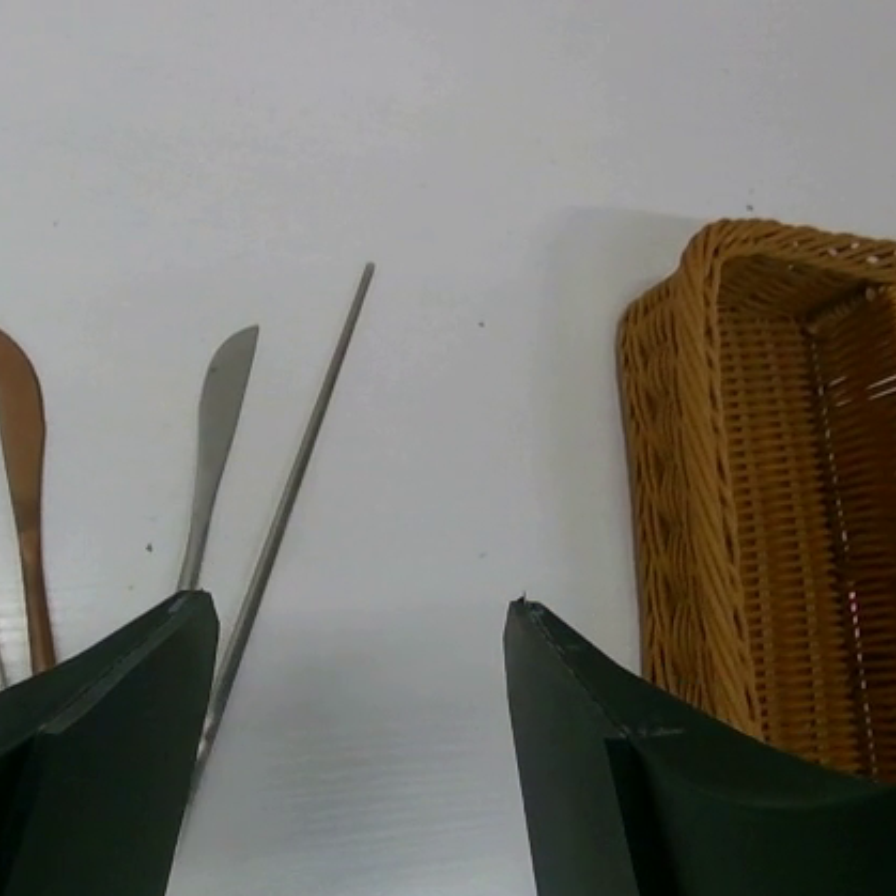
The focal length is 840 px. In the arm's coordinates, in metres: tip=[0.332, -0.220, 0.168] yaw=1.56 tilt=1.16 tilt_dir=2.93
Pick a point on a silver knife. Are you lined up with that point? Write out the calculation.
Silver knife: at (212, 450)
Where the gripper would land if lowered vertically: (183, 662)
Gap right in the image ≈ 0.005 m
Gap up in the image ≈ 0.075 m
Image right, in the arm's axes = (cos(yaw), sin(yaw)) = (cos(1.56), sin(1.56)) = (0.011, 1.000)
Image up, in the arm's axes = (-sin(yaw), cos(yaw)) = (-1.000, 0.011)
Move = gap right * image right + gap up * image up = 0.005 * (0.011, 1.000) + 0.075 * (-1.000, 0.011) = (-0.075, 0.006) m
New position = tip + move = (0.332, -0.220) + (-0.075, 0.006) = (0.257, -0.214) m
Distance to move = sqrt((-0.075)^2 + 0.006^2) = 0.075 m
Lined up (within 0.02 m)? 0.075 >= 0.02, so no
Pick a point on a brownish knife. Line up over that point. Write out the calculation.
Brownish knife: at (26, 492)
Where the gripper would land if lowered vertically: (183, 662)
Gap right in the image ≈ -0.056 m
Gap up in the image ≈ 0.052 m
Image right, in the arm's axes = (cos(yaw), sin(yaw)) = (cos(1.56), sin(1.56)) = (0.011, 1.000)
Image up, in the arm's axes = (-sin(yaw), cos(yaw)) = (-1.000, 0.011)
Move = gap right * image right + gap up * image up = -0.056 * (0.011, 1.000) + 0.052 * (-1.000, 0.011) = (-0.053, -0.055) m
New position = tip + move = (0.332, -0.220) + (-0.053, -0.055) = (0.279, -0.275) m
Distance to move = sqrt((-0.053)^2 + (-0.055)^2) = 0.076 m
Lined up before the move (within 0.02 m)? 0.076 >= 0.02, so no
